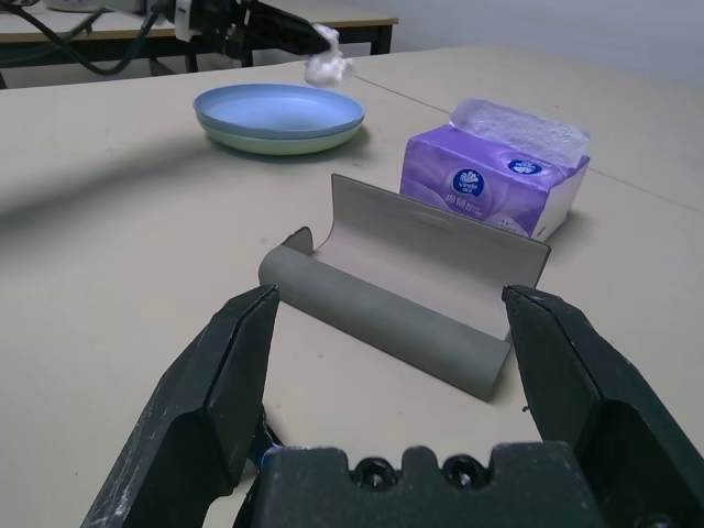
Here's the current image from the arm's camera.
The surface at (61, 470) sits 7.0 inches from the camera.
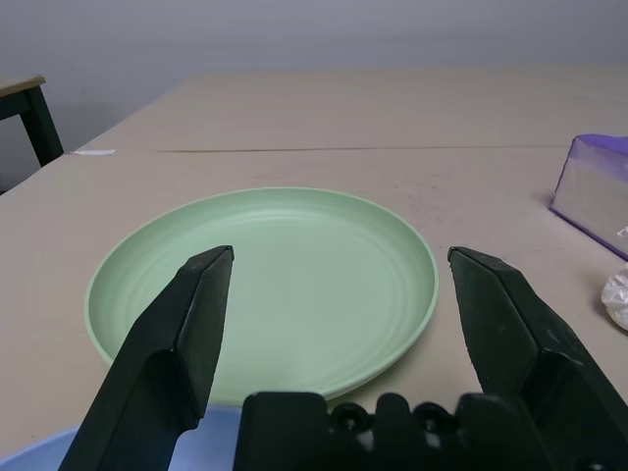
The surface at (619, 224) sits 10.1 inches from the camera.
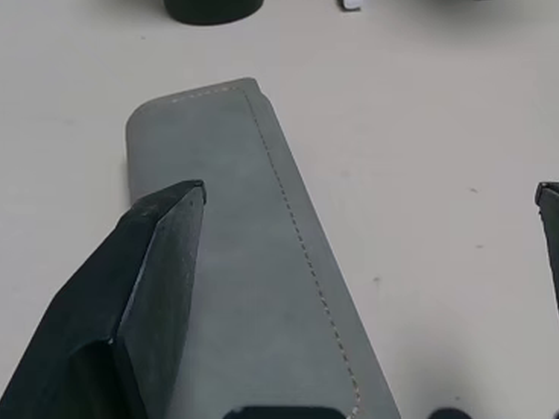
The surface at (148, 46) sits 13.0 inches from the camera.
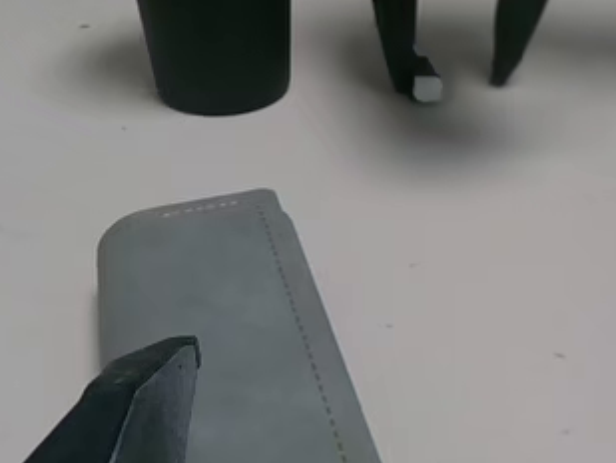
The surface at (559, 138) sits 12.7 inches from the camera.
